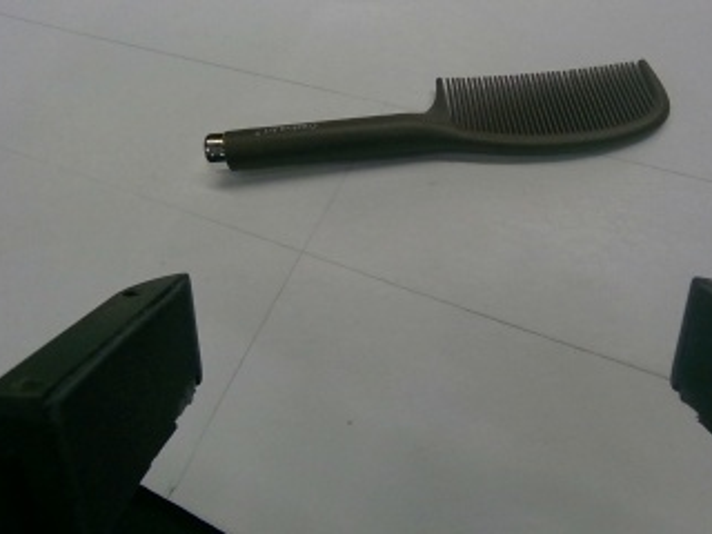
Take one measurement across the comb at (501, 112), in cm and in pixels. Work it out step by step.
Real size ≈ 21.6 cm
Edge pixels: (209, 139), (665, 98)
Size in pixels = sqrt((665 - 209)^2 + (139 - 98)^2) = 458 px
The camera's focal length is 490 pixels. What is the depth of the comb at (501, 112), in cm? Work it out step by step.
Depth = focal length * real size / size in pixels = 490 * 21.6 / 458 = 23.1 cm
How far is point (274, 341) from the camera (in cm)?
20.0
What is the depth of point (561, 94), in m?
0.23
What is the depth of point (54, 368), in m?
0.06
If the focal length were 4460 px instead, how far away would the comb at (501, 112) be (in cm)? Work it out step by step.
Depth = focal length * real size / size in pixels = 4460 * 21.6 / 458 = 210.3 cm
